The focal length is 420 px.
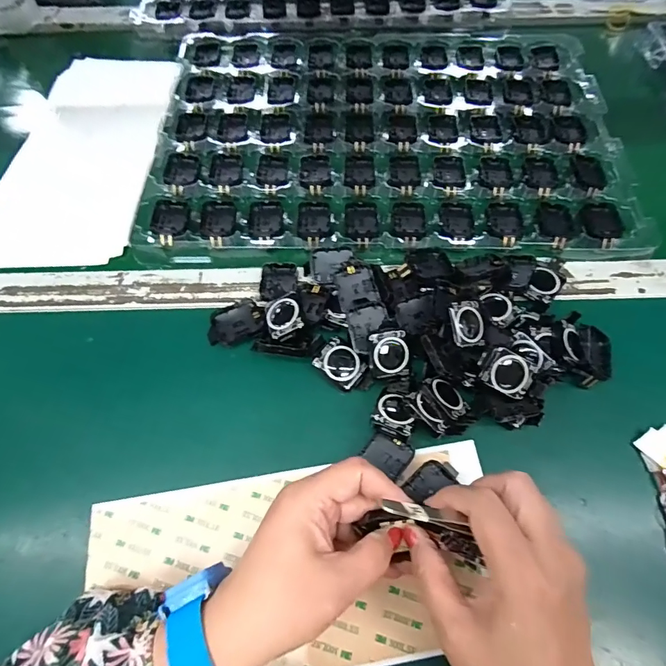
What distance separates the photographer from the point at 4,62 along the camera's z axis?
2.015ft

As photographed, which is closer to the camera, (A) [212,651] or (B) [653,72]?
(A) [212,651]

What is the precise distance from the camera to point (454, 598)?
205 millimetres

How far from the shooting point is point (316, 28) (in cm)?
54.3

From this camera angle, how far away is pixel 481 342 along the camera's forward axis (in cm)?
32.3

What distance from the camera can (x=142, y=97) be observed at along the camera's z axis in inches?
22.35

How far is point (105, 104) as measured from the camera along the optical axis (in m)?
0.538

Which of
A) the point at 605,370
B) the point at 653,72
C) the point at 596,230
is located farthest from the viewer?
the point at 653,72

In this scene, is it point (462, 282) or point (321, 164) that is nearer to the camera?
point (462, 282)

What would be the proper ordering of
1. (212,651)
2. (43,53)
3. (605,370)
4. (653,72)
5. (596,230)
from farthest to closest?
1. (43,53)
2. (653,72)
3. (596,230)
4. (605,370)
5. (212,651)

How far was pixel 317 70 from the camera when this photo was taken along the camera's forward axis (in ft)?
1.658

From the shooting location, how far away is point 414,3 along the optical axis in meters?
0.555

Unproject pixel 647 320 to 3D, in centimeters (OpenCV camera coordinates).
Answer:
(28.1, -1.1, 36.5)

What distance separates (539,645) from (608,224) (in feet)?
1.199

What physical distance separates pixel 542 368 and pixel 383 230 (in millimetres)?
186

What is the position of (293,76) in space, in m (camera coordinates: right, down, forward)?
(-0.047, -0.306, 0.499)

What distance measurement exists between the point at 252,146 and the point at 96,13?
366 millimetres

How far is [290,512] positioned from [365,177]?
335 mm

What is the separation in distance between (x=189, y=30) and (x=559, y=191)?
0.498 metres

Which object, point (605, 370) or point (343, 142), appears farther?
point (343, 142)

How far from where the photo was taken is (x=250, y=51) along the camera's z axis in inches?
20.40

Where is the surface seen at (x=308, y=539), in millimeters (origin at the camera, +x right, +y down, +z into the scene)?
(-12, 105, 212)

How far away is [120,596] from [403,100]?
52.3 centimetres
